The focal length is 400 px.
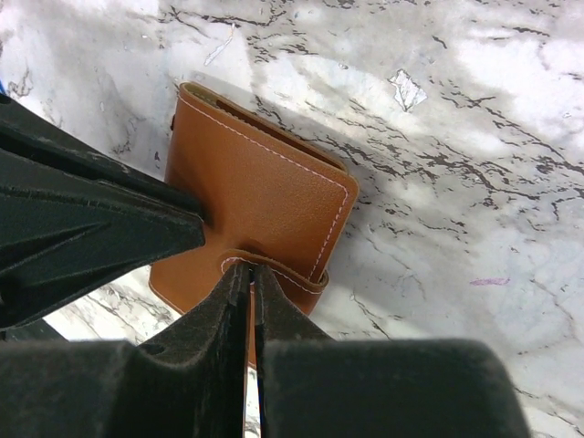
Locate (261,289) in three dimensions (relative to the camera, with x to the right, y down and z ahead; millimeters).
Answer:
(-9, 20, 113)

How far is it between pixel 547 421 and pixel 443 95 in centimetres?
11.5

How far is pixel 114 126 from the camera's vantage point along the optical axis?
0.187 m

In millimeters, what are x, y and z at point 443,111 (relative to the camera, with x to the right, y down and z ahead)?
(44, -31, 117)

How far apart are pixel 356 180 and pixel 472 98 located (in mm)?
39

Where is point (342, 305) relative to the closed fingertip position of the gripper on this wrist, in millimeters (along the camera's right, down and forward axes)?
(35, 15, 13)

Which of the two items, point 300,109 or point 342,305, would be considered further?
point 342,305

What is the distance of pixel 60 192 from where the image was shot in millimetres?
113

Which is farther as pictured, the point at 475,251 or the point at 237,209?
the point at 237,209

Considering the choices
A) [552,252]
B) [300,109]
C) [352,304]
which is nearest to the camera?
[552,252]

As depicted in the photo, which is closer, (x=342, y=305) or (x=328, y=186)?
(x=328, y=186)

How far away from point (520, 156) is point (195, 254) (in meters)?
0.123

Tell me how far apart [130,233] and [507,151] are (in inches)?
4.70

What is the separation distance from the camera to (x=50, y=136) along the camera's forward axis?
0.125m

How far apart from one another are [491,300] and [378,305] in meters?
0.039

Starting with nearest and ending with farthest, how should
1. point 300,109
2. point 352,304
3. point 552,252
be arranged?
point 552,252
point 300,109
point 352,304

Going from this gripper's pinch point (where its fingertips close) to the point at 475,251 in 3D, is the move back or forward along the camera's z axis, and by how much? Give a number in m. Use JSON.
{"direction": "back", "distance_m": 0.021}

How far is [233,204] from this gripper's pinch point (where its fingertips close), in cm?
2.6

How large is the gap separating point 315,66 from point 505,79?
55 millimetres

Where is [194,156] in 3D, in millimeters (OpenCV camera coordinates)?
(-38, -24, 151)

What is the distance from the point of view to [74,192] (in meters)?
0.116

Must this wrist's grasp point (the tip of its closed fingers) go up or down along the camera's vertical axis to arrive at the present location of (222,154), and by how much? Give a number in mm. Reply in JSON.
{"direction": "up", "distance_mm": 43}

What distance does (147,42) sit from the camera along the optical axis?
15.8 centimetres

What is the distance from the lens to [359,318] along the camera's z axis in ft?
0.523

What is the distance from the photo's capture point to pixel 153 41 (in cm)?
15.7

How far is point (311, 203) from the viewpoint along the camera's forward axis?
0.440ft

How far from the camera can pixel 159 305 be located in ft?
0.744
